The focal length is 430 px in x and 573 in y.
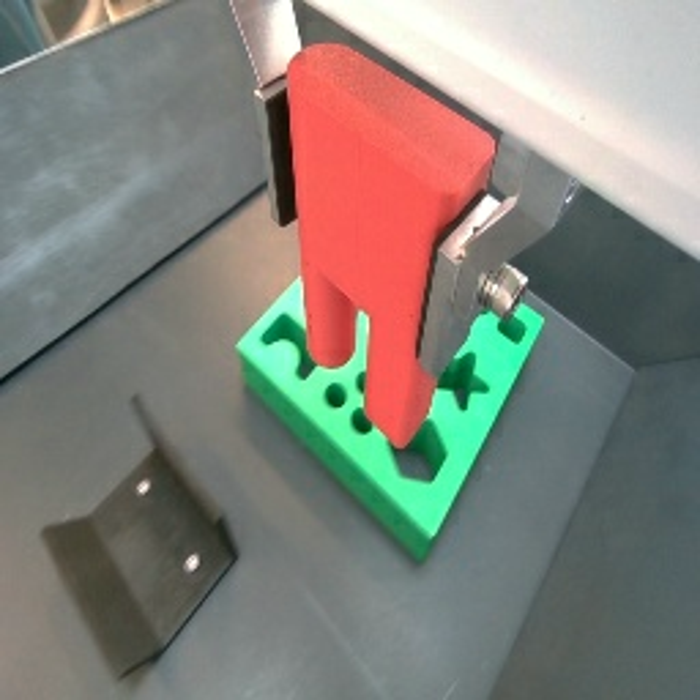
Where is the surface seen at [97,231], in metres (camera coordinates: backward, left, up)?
(-0.501, 0.290, 0.106)

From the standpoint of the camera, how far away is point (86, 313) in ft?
1.61

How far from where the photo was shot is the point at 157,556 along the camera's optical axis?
37.0 centimetres

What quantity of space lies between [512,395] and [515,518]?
107 mm

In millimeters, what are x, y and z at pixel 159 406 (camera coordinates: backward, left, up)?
(-448, 192, -44)

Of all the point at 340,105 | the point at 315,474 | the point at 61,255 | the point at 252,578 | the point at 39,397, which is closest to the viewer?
the point at 340,105

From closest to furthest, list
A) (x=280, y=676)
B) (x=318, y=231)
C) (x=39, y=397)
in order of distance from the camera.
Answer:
(x=318, y=231), (x=280, y=676), (x=39, y=397)

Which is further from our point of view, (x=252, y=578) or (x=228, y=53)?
(x=228, y=53)

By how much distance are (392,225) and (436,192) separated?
0.02 m

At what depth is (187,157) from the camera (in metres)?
0.56

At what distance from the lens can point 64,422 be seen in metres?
0.43

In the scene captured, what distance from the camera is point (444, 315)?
119 millimetres

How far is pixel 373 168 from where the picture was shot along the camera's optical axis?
0.12 metres

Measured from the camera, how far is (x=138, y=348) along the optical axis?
48.0 cm

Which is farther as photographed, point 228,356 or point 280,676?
point 228,356

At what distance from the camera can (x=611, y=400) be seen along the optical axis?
0.47 meters

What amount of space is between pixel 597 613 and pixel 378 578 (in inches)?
6.74

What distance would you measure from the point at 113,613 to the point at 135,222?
342mm

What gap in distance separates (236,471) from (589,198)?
0.43 m

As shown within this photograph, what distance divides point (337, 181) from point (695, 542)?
35.5cm

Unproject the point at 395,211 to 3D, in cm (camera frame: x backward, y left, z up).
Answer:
(-12.0, -1.5, 2.9)

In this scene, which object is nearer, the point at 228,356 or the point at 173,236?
the point at 228,356

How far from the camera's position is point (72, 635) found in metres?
0.35
